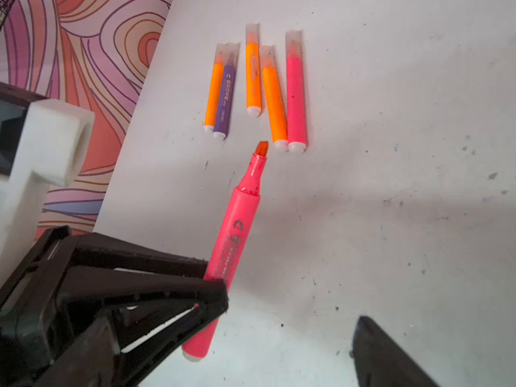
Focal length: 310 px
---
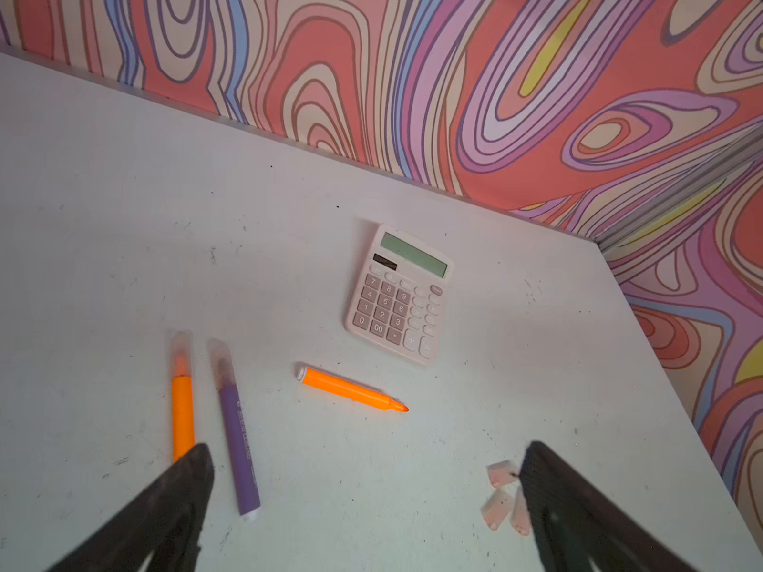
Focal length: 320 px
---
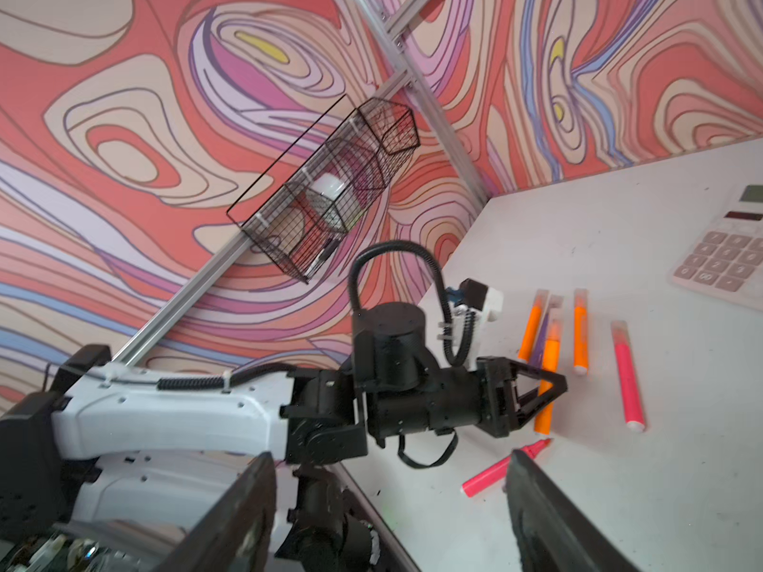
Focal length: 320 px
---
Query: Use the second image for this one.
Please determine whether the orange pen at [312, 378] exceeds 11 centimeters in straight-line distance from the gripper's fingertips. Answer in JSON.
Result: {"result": true}
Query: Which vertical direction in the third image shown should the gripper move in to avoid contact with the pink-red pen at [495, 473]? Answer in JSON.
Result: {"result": "up"}
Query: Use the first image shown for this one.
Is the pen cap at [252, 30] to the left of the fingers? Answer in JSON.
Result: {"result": false}
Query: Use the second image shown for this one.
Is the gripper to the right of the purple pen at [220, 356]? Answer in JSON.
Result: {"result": true}
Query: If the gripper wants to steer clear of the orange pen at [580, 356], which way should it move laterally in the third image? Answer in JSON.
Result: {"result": "left"}
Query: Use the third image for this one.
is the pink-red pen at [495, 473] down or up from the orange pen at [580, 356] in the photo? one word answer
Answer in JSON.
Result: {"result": "down"}
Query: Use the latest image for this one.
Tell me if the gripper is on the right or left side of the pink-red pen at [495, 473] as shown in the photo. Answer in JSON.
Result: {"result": "left"}
